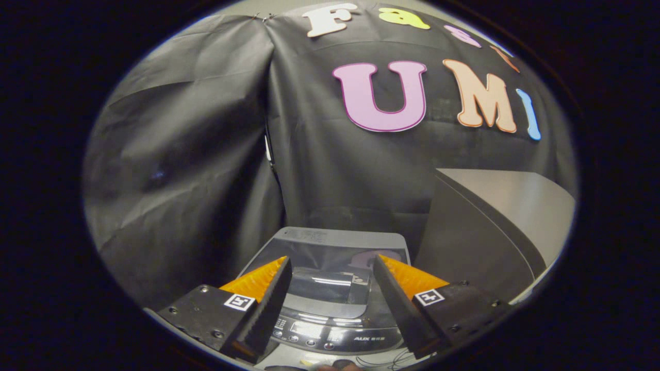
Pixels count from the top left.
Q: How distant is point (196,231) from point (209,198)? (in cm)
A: 9.2
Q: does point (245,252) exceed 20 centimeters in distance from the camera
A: Yes
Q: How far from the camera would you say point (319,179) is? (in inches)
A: 16.8
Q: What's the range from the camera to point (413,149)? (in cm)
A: 34.3
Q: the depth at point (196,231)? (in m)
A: 0.268
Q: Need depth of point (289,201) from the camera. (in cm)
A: 46.6
